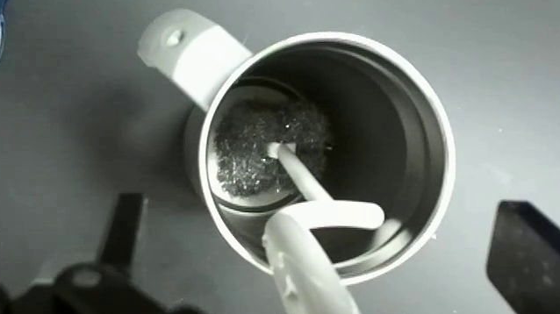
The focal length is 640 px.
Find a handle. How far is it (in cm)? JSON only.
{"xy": [187, 46], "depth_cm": 22.6}
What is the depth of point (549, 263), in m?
0.135
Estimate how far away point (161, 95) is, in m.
0.443
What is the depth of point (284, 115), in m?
0.377
